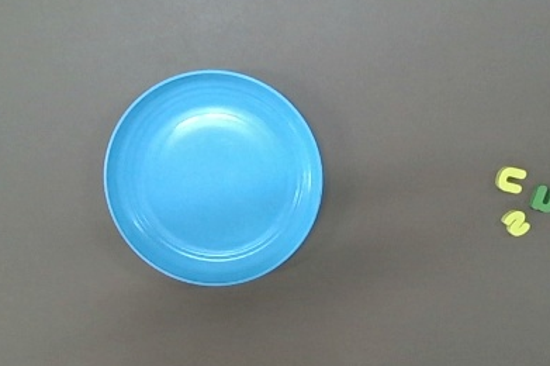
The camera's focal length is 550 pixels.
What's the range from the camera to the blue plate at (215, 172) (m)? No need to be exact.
0.51m
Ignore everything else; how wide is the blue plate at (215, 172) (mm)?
196mm
